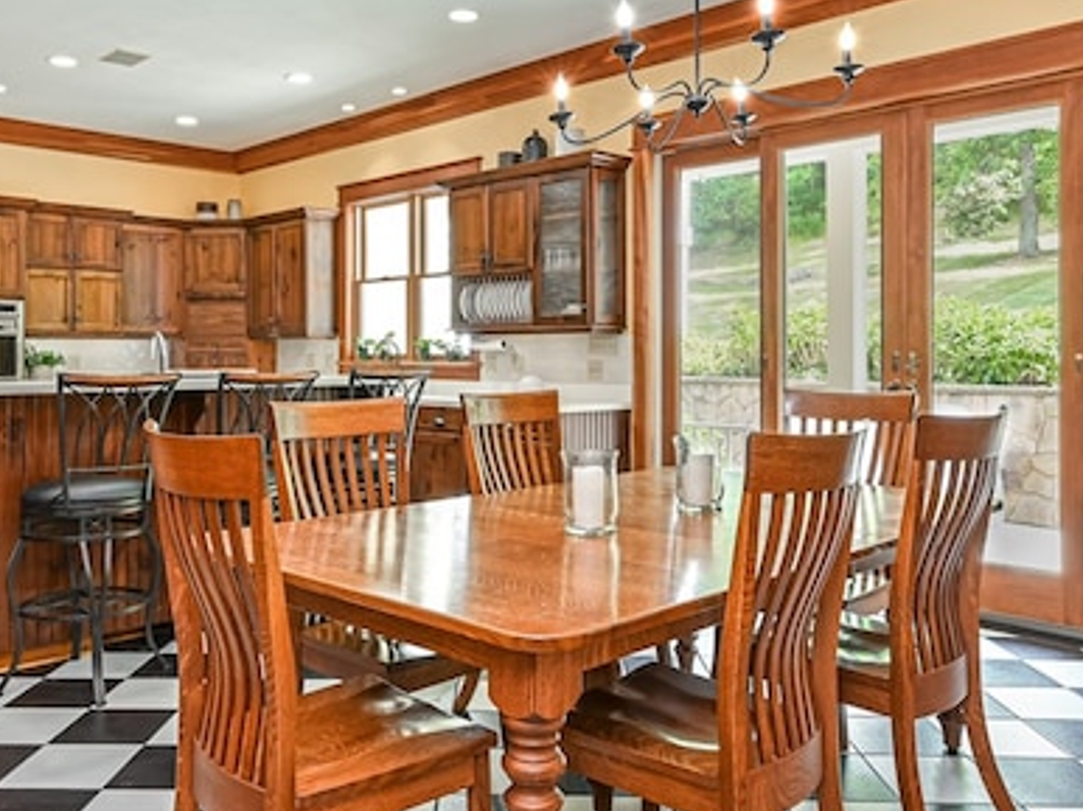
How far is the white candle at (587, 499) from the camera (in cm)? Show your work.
Endpoints: (588, 464), (588, 533)
Actual span ≈ 15.6 cm
Apparent span = 533 - 464 = 69 px
Focal length ≈ 970 px
Depth = focal length × actual span / apparent span = 970 × 15.6 / 69 = 219.3 cm
